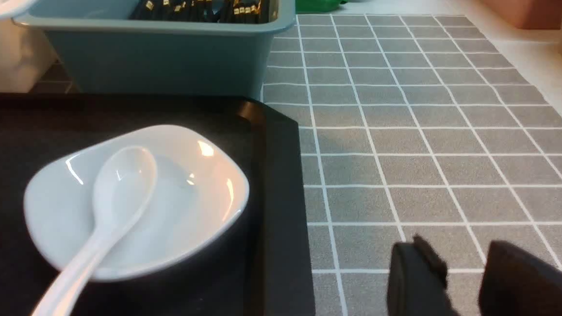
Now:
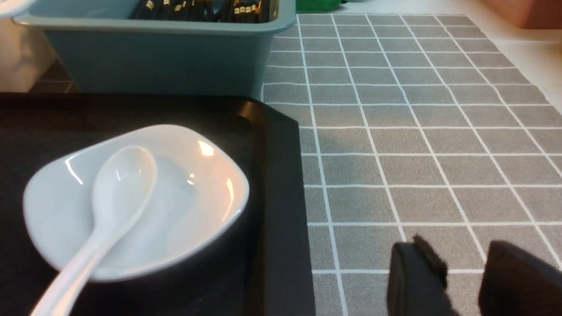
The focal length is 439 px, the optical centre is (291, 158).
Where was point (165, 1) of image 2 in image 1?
[165, 1]
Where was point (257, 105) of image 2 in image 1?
[257, 105]
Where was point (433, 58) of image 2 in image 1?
[432, 58]
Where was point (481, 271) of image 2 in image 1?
[480, 270]
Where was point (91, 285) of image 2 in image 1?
[92, 285]
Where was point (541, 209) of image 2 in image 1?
[540, 209]
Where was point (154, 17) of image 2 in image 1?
[153, 18]
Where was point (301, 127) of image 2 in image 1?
[301, 127]
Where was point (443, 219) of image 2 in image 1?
[442, 219]
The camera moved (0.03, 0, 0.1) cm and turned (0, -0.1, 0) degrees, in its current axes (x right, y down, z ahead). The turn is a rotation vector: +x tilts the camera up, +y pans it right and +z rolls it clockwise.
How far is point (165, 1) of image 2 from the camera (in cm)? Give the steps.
In image 1: (165, 1)
Lens distortion: small
Without the rotation = (165, 1) rotated by (0, 0.1, 0) degrees = (166, 1)
Disparity in x = 166 - 165 = 1 px, too small to triangulate
Depth by eye: about 56.0 cm
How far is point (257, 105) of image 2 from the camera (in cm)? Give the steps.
In image 1: (257, 105)
Lens distortion: small
Without the rotation = (257, 105) rotated by (0, 0.1, 0) degrees = (258, 105)
Disparity in x = 258 - 257 = 1 px, too small to triangulate
Depth by eye: about 36.7 cm
